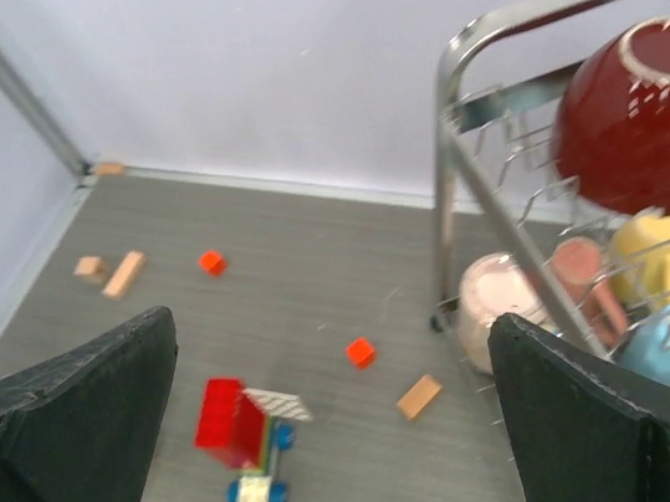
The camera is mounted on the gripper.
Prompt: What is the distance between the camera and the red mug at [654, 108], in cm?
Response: Looks like 28.6 centimeters.

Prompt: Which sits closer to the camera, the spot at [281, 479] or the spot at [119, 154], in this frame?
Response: The closer one is the spot at [281, 479].

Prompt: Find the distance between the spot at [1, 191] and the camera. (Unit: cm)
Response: About 85.4 centimeters.

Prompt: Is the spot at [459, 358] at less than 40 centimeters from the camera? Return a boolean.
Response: False

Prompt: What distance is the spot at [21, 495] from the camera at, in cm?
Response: Maybe 7.8 centimeters.

